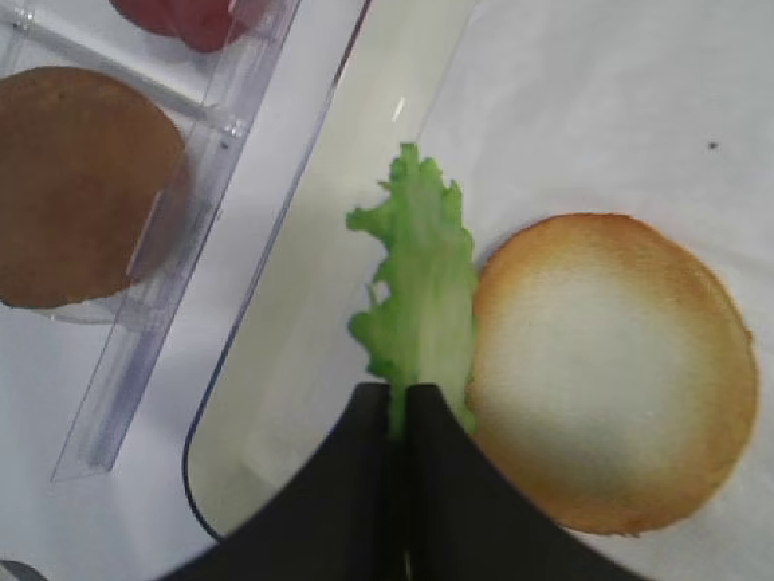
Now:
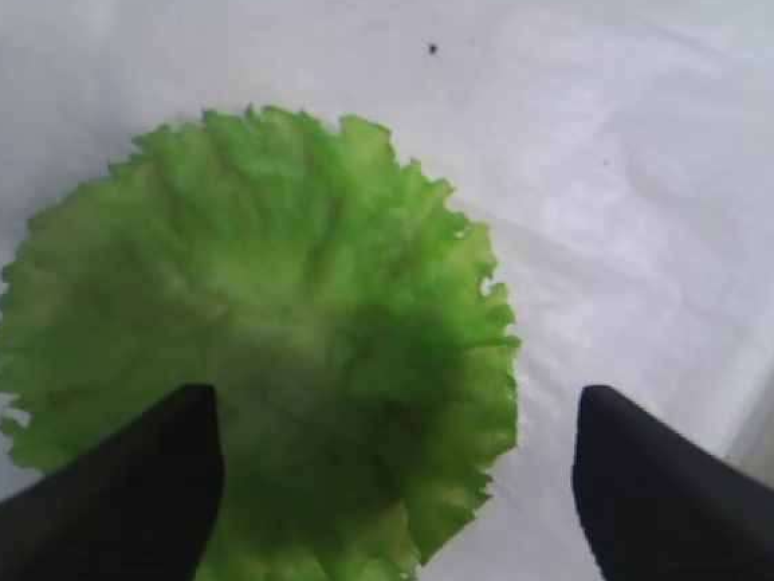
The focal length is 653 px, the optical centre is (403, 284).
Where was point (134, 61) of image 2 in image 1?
[497, 172]
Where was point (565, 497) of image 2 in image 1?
out of view
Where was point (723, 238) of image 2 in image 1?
out of view
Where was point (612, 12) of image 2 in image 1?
out of view
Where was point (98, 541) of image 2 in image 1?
on the gripper
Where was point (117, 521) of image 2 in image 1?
on the gripper
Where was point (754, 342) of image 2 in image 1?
out of view
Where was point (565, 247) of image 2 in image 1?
out of view
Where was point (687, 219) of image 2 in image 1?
out of view
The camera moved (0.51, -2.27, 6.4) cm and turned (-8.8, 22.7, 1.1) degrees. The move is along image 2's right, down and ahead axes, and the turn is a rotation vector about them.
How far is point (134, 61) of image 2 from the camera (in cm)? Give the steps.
Same point in image 1: (497, 172)
Lens distortion: small
Without the rotation = (497, 172) rotated by (8.8, -22.7, -1.1) degrees = (229, 60)
Disparity in x = 229 − 134 = 95 px
Pixels from centre = 229 − 403 = -174 px
Depth = (focal length × move right − pixels from centre × move ahead) / disparity = (653 × 0.51 − (-174) × 6.4) / 95 = (333.03 − (-1113.6)) / 95 = 1446.63 / 95 = 15.2 cm
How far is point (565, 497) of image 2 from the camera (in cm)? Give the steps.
Same point in image 1: out of view, so can't triangulate
Depth by eye ≈ 16.6 cm
